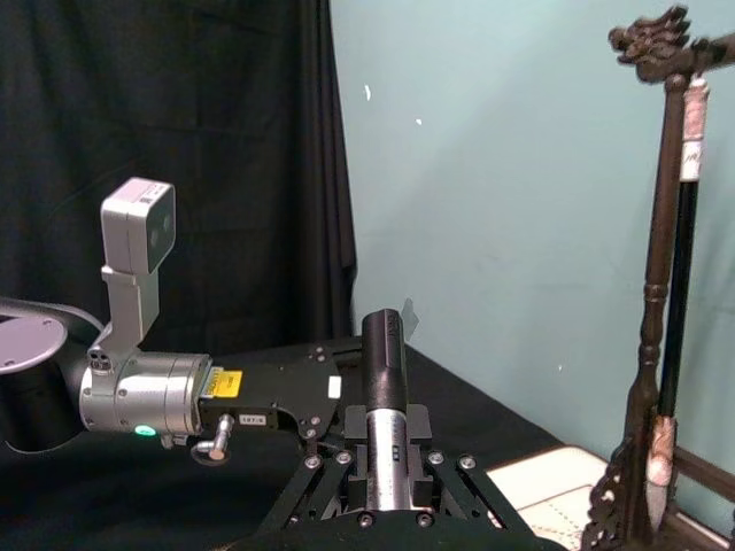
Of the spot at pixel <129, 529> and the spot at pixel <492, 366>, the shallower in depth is the spot at pixel <129, 529>.
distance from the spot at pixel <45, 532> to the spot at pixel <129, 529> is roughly 67 mm
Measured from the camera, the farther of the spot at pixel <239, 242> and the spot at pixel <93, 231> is the spot at pixel <239, 242>.
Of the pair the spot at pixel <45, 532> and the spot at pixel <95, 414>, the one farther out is the spot at pixel <45, 532>.
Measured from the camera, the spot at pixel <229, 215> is 884 mm away.
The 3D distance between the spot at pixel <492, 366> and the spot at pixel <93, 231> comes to 684 mm.
